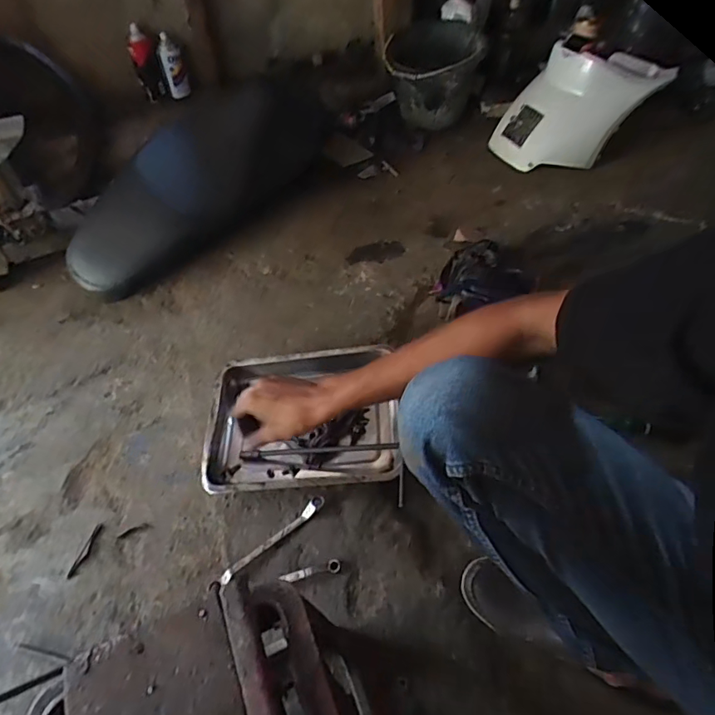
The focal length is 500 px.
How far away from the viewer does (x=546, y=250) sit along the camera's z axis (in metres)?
1.09

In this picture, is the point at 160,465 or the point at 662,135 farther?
the point at 662,135

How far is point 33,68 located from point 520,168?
123.4 cm

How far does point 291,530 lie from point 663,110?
1.28 metres

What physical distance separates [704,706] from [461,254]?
83.7 centimetres

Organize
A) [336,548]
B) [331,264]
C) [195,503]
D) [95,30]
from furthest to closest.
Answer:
[95,30] > [331,264] > [195,503] > [336,548]

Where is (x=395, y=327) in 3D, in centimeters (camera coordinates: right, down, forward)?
(7.7, -6.2, 102.1)

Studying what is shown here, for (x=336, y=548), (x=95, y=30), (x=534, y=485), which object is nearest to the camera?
(x=534, y=485)

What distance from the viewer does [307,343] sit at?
103.5cm

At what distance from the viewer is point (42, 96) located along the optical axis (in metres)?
1.29

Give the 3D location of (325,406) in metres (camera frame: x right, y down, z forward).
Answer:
(-0.037, 0.058, 0.581)

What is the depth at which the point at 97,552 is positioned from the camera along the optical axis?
832mm

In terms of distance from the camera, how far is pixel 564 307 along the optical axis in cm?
43.1

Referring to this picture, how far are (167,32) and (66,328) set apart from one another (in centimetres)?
84.0

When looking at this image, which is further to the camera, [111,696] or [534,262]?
[534,262]

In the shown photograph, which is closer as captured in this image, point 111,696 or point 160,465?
point 111,696

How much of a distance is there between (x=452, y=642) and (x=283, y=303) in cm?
69.8

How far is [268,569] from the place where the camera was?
765 mm

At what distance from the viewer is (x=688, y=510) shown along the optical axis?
458 millimetres

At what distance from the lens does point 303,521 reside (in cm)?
79.8

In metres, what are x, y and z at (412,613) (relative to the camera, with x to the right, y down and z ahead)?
(0.076, 0.351, 0.685)

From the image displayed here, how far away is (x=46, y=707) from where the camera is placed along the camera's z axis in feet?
1.53

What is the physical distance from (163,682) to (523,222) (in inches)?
42.08
